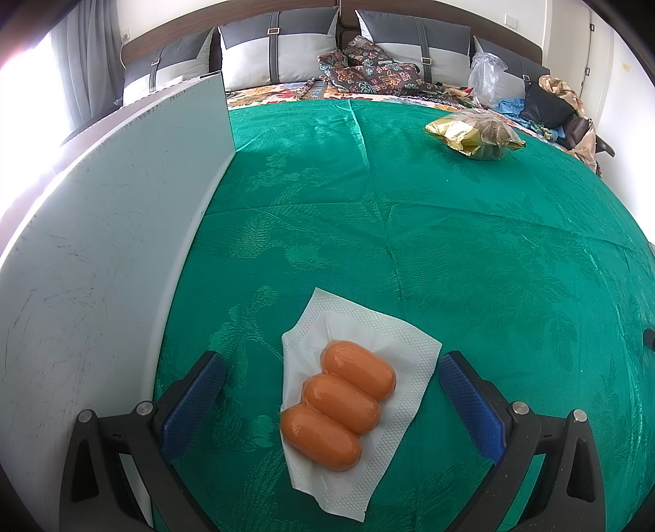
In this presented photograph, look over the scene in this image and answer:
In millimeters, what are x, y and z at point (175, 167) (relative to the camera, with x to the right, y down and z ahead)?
(-103, -75, 132)

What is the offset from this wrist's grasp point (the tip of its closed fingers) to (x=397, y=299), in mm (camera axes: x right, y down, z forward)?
(37, -24, 5)

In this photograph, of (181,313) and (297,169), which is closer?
(181,313)

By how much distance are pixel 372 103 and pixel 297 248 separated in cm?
38.3

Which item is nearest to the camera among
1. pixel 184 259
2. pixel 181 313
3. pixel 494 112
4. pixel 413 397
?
pixel 413 397

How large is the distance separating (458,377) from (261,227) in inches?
5.97

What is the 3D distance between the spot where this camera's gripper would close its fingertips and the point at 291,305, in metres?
0.03

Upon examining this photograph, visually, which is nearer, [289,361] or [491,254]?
[289,361]

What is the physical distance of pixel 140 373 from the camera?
9.5 cm

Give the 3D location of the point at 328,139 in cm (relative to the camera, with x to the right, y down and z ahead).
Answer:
(-0.1, -16.5, 26.1)

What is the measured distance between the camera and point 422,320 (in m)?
0.13

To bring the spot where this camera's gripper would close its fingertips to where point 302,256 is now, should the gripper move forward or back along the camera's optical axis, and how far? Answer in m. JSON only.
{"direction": "forward", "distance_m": 0.023}

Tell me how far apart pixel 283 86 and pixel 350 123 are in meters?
0.81

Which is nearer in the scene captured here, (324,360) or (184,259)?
(324,360)

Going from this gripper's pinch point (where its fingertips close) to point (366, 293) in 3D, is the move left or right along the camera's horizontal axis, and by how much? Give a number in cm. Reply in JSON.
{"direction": "right", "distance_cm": 2.0}

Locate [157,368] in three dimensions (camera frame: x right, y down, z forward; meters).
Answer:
(-0.095, 0.048, 0.109)

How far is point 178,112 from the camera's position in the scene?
0.388 feet

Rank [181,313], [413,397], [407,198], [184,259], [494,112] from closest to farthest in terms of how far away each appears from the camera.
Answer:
[413,397] < [181,313] < [184,259] < [407,198] < [494,112]

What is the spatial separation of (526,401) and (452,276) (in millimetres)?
90

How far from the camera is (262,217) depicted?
177mm

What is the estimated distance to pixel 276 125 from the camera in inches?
11.91

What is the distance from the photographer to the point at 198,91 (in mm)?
137

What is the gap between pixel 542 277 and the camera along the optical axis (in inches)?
5.63

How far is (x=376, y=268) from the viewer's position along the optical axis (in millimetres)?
148

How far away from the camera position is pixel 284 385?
108 millimetres

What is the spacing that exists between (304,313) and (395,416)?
69 mm

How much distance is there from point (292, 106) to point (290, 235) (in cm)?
34.6
